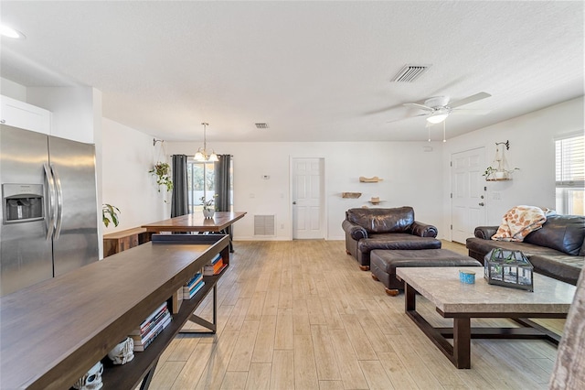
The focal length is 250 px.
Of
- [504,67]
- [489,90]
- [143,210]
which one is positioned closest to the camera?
[504,67]

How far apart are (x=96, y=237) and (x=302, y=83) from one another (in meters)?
2.92

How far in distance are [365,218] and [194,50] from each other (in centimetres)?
366

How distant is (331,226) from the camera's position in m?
6.23

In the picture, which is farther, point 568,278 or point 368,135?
point 368,135

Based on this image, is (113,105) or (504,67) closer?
(504,67)

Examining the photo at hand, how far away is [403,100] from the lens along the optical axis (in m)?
3.32

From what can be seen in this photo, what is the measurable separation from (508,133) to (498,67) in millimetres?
2610

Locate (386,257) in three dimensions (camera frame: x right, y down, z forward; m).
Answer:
(1.17, 0.78, 3.10)

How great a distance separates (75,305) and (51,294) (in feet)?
0.65

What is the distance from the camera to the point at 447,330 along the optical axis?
7.07ft

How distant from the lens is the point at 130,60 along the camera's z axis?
2330 millimetres

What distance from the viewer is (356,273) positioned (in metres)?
3.74

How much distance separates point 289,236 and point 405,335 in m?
4.22

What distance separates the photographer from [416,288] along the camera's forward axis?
2.11 m

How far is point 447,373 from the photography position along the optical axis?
5.63 feet

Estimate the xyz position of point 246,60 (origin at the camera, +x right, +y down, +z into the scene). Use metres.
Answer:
(-0.43, -1.25, 2.32)

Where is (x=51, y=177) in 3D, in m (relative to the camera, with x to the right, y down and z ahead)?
(-2.24, -0.17, 2.32)

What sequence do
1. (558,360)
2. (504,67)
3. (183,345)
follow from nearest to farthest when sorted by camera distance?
1. (558,360)
2. (183,345)
3. (504,67)

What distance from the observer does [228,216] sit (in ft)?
14.2

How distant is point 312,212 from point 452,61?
14.9 ft

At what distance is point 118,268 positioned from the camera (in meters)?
1.29

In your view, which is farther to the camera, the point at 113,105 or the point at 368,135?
the point at 368,135
